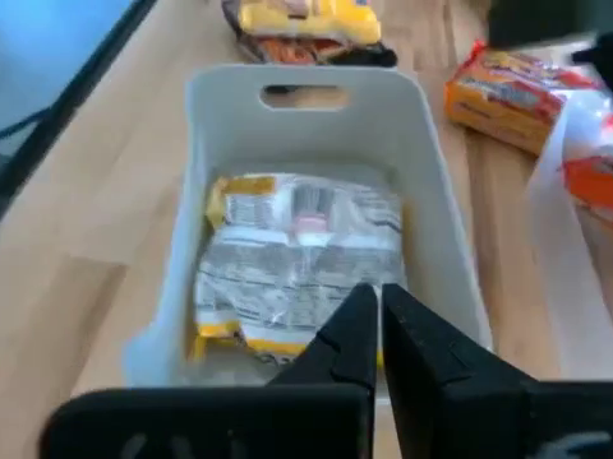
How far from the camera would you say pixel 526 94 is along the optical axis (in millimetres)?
301

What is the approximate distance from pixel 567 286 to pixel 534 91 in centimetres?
15.1

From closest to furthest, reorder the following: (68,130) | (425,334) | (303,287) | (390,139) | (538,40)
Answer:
1. (425,334)
2. (538,40)
3. (303,287)
4. (390,139)
5. (68,130)

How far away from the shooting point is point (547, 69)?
1.070 ft

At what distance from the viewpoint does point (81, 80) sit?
36.6 cm

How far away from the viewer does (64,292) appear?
0.841ft

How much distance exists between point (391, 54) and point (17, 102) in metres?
0.310

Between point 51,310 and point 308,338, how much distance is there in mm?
153

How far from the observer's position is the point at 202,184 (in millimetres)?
269

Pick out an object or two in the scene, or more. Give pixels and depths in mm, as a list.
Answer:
- yellow packet [296, 262]: 224 mm

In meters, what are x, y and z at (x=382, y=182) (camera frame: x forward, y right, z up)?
(0.295, 0.055, 0.034)

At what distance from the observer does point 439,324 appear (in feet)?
0.252

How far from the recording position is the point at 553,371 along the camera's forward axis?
0.226m

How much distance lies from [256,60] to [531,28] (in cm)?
28.8

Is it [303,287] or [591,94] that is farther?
[591,94]

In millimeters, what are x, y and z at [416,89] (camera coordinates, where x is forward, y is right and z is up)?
(246, 68, 85)

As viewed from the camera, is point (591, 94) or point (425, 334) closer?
point (425, 334)

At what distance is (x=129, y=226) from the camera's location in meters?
0.283
